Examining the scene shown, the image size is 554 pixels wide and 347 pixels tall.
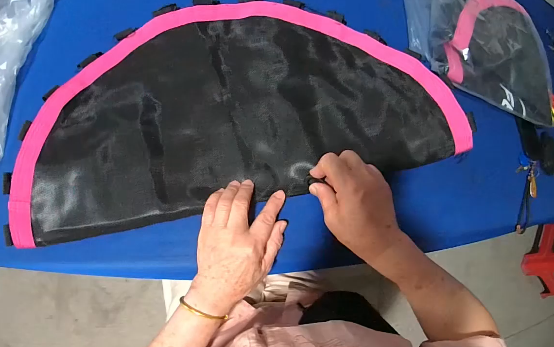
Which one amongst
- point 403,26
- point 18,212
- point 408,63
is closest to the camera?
point 18,212

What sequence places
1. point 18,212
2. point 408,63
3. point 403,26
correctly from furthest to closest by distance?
point 403,26, point 408,63, point 18,212

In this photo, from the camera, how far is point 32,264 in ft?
1.076

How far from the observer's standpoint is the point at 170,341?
0.318 m

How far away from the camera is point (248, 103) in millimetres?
434

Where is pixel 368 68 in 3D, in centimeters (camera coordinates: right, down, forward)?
(14.9, -17.1, 45.0)

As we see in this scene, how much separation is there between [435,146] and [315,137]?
202mm

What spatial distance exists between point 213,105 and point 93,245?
0.265 m

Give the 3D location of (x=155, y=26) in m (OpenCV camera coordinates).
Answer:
(-0.205, -0.266, 0.454)

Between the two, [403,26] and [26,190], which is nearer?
[26,190]

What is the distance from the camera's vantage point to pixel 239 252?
0.335m

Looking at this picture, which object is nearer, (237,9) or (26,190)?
(26,190)

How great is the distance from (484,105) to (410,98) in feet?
0.679

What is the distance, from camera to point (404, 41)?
1.694 feet

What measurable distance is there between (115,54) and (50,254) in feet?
1.116

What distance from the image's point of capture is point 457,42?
0.464 m

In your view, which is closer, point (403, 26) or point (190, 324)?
point (190, 324)

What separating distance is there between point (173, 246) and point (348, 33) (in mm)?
447

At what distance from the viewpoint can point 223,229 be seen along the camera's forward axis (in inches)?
13.62

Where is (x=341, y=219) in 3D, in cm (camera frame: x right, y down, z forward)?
(7.4, 5.1, 33.2)

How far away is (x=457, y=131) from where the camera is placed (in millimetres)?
406

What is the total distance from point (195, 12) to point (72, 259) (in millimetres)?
454

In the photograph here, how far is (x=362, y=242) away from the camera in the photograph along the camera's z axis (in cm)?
32.2
